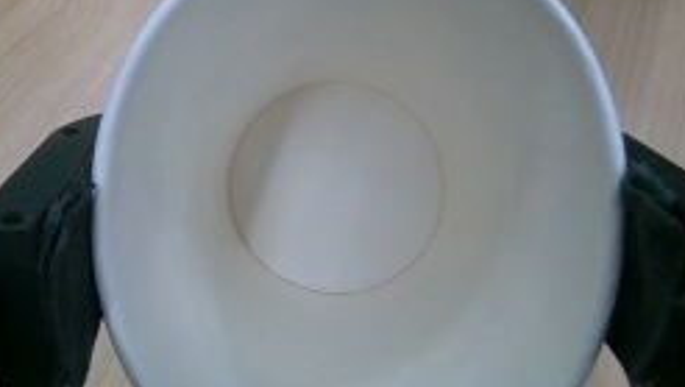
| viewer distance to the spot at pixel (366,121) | 134 millimetres. |
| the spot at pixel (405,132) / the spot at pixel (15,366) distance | 89 millimetres. |
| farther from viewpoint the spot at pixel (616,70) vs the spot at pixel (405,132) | The spot at pixel (616,70). |
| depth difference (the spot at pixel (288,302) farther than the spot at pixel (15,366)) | 51 millimetres. |
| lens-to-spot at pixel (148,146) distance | 87 millimetres. |
